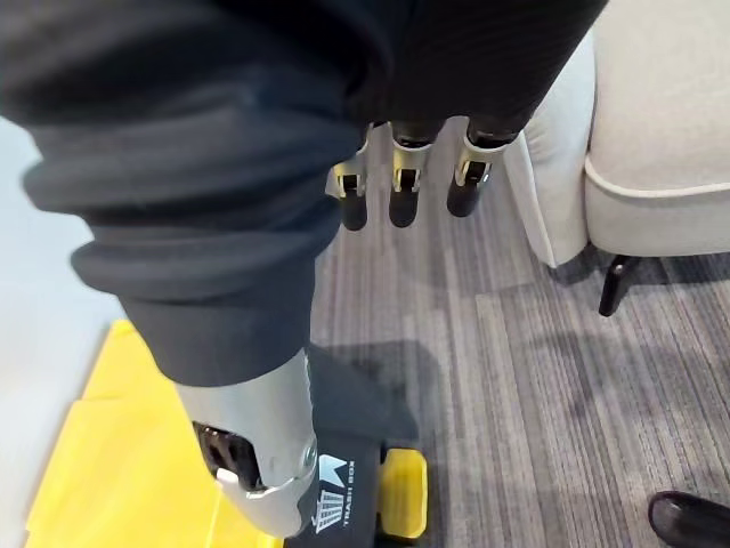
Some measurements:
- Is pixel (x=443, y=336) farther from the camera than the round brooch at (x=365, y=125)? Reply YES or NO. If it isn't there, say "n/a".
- n/a
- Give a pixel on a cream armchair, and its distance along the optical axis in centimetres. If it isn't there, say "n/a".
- (x=663, y=115), 27.1 cm
